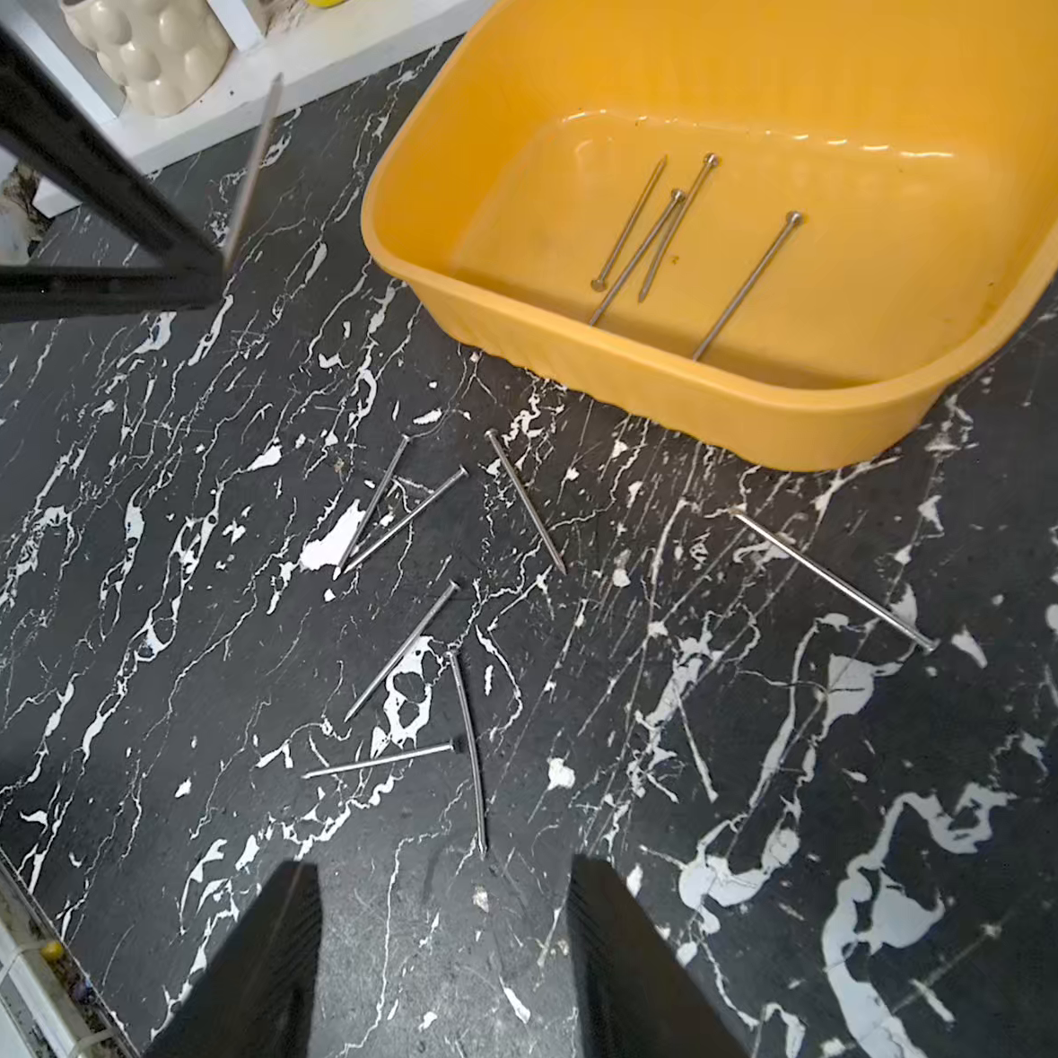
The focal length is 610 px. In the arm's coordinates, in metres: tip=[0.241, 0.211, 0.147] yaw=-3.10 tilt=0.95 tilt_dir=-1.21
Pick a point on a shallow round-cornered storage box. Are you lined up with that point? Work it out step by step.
Shallow round-cornered storage box: pixel (939, 125)
Where the gripper would land if lowered vertically: (602, 862)
Error right in the image ~ 0.155 m
Error up in the image ~ 0.239 m
Image right, in the arm's axes = (cos(yaw), sin(yaw)) = (cos(-3.10), sin(-3.10)) = (-0.999, -0.042)
Image up, in the arm's axes = (-sin(yaw), cos(yaw)) = (0.042, -0.999)
Move = error right * image right + error up * image up = 0.155 * (-0.999, -0.042) + 0.239 * (0.042, -0.999) = (-0.145, -0.245) m
New position = tip + move = (0.241, 0.211) + (-0.145, -0.245) = (0.096, -0.034) m
Distance to move = sqrt((-0.145)**2 + (-0.245)**2) = 0.285 m
Lined up (within 0.02 m)? 0.285 >= 0.02, so no
